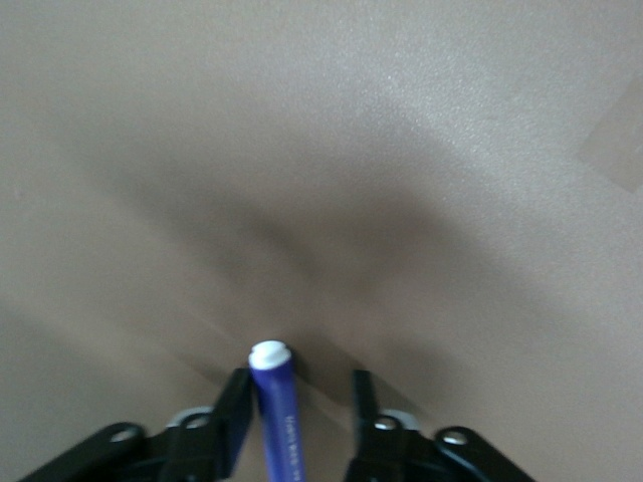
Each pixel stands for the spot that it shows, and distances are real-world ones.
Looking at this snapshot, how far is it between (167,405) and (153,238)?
0.240ft

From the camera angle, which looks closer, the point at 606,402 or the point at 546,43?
the point at 546,43

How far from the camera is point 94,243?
15.2cm

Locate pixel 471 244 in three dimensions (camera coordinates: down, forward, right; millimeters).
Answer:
(0, 133, 50)

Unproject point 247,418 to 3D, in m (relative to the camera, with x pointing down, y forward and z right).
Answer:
(0.066, 0.148, -0.029)

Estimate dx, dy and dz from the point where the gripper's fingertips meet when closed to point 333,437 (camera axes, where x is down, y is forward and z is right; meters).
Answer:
(0.016, -0.006, 0.014)

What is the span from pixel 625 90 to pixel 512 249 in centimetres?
5.7

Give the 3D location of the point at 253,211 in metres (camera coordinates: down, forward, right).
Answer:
(-0.012, 0.140, -0.025)

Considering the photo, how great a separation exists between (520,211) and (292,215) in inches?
3.02

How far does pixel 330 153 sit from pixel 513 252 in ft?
0.232

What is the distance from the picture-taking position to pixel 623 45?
0.371ft

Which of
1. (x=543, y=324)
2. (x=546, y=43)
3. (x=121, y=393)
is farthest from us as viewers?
(x=121, y=393)

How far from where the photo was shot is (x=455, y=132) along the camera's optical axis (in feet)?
0.409

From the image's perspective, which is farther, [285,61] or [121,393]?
[121,393]

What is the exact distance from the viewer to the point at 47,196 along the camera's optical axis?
0.490ft

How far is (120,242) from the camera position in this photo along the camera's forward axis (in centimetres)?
15.0

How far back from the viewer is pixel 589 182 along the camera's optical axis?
4.85 inches

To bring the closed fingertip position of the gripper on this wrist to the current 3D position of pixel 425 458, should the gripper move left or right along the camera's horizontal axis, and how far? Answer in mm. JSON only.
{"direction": "right", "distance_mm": 38}

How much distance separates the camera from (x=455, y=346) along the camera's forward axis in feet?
0.467

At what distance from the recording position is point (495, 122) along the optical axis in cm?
12.2

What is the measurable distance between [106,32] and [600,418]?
0.222m

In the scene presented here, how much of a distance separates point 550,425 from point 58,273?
20.1 centimetres

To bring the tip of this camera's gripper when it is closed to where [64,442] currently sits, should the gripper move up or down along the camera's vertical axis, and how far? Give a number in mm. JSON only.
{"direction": "down", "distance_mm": 29}

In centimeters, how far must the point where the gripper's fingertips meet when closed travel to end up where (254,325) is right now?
3.8

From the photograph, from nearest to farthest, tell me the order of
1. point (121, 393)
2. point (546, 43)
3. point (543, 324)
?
point (546, 43) → point (543, 324) → point (121, 393)

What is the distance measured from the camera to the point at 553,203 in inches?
4.96

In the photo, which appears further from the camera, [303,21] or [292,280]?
[292,280]
